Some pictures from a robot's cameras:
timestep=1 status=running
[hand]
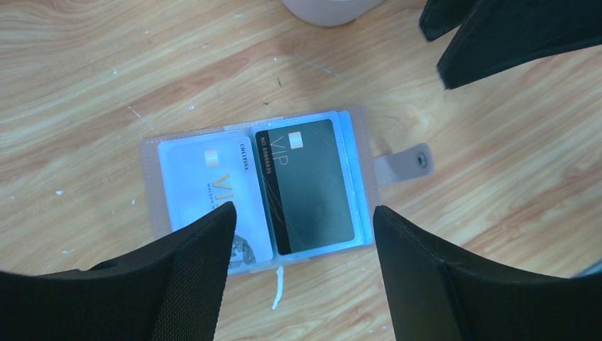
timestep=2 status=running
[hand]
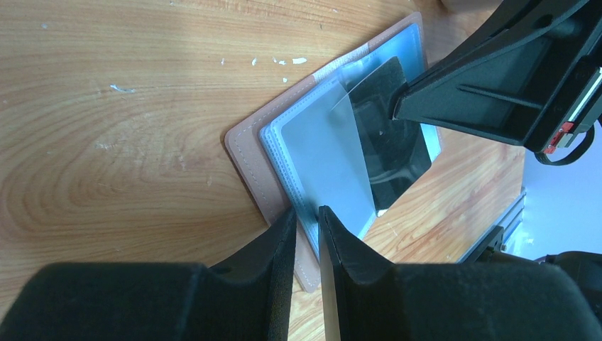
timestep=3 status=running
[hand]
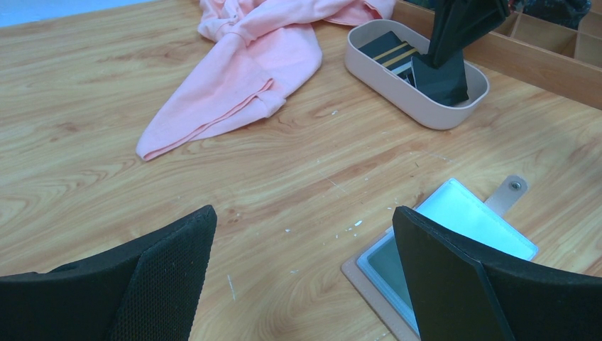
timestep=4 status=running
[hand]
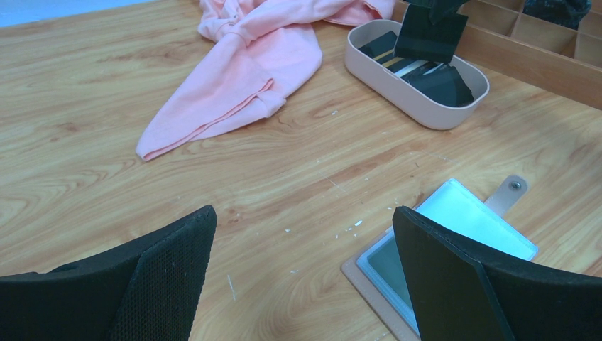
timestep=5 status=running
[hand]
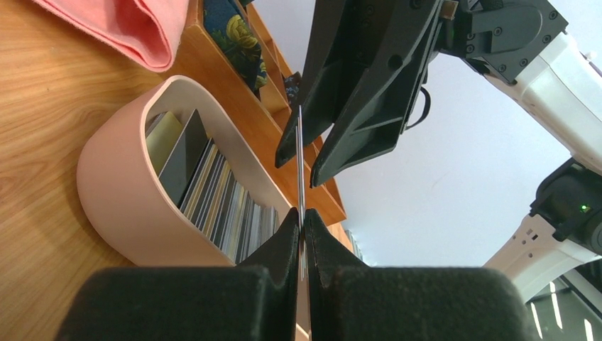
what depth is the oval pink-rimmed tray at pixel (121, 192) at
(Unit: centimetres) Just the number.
11.7
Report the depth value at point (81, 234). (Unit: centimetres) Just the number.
12.4
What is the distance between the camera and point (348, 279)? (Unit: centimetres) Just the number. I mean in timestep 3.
27.1
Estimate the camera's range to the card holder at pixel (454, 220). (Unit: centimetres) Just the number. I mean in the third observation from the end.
29.0
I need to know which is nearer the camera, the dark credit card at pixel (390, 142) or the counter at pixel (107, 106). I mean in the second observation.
counter
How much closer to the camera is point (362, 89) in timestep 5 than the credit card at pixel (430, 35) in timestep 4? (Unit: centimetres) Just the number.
19.9
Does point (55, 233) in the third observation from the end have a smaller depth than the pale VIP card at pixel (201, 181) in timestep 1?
Nope
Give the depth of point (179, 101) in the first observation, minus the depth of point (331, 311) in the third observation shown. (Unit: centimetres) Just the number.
-4.2
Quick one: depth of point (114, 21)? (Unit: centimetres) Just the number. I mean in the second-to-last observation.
46.4
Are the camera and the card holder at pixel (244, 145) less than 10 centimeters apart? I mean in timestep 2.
Nope
